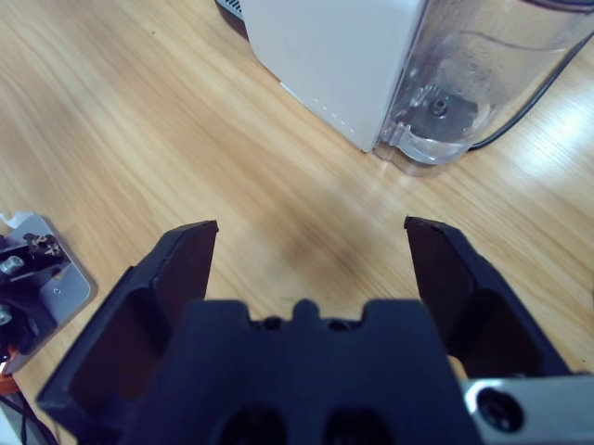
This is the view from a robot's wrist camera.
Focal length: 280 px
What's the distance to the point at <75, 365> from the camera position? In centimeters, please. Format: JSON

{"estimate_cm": 5.2}

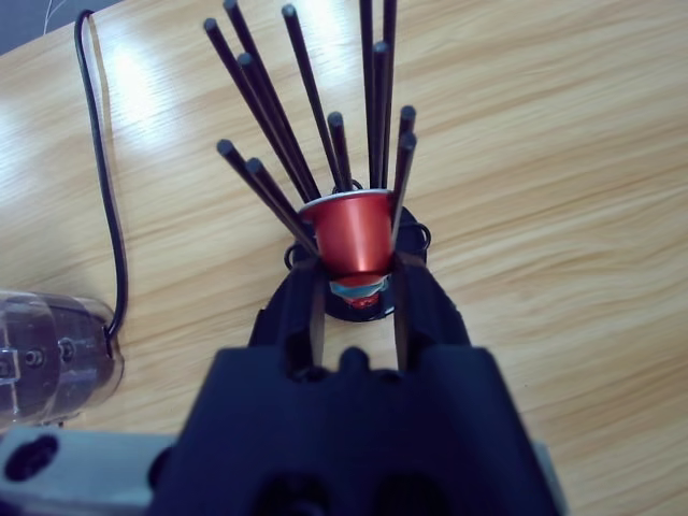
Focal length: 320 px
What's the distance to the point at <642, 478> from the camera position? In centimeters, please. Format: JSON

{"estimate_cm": 22.6}

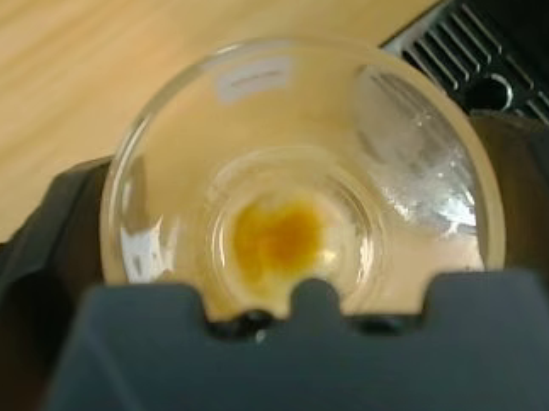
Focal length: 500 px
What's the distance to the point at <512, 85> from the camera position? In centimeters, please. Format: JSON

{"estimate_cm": 19.2}

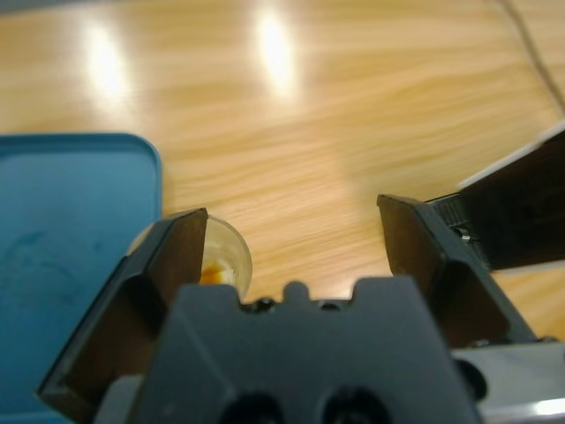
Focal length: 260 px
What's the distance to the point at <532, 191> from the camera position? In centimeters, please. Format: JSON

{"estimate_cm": 20.5}

